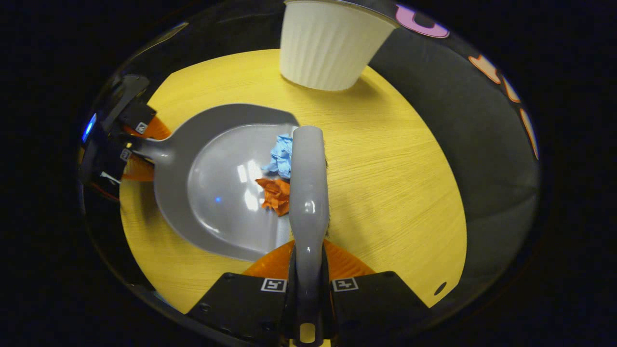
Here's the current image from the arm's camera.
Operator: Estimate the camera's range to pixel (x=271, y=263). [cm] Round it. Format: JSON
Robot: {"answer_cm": 9}
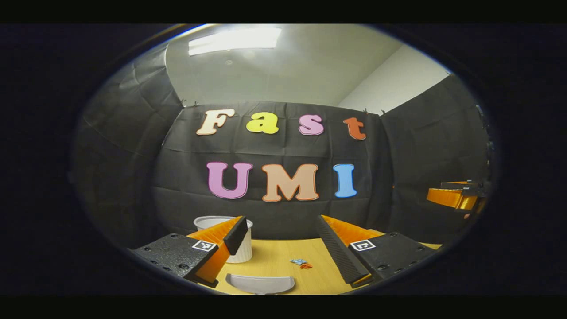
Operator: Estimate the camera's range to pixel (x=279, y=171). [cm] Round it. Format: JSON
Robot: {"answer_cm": 64}
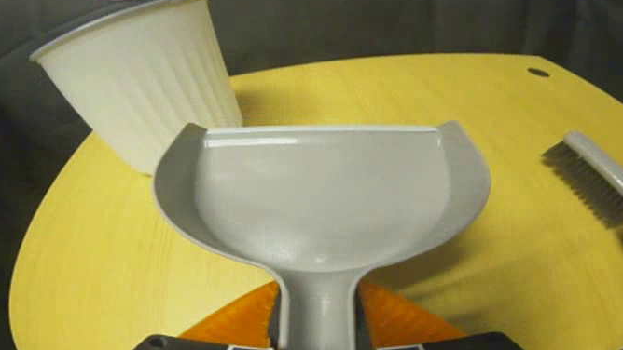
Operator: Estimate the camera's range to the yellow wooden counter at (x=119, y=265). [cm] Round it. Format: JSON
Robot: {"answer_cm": 23}
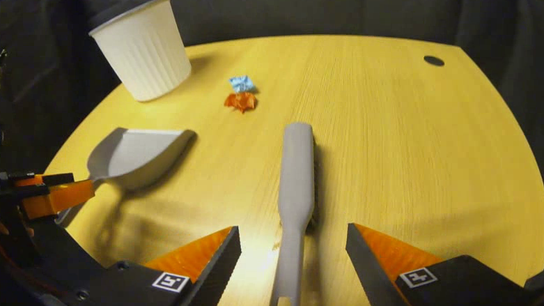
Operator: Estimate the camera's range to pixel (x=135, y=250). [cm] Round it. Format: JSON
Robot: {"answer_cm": 24}
